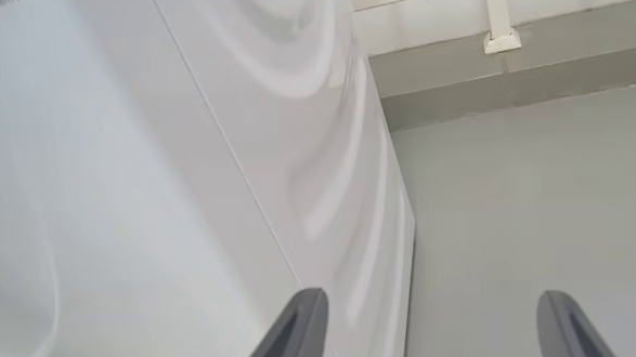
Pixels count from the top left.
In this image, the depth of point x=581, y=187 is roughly 72 centimetres.
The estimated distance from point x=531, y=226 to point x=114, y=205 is 57 centimetres.
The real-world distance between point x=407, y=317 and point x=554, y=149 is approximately 40 centimetres.
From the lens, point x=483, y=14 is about 113 centimetres away.
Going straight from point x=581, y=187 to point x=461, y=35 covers 55 centimetres.
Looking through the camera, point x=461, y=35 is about 117 centimetres away.
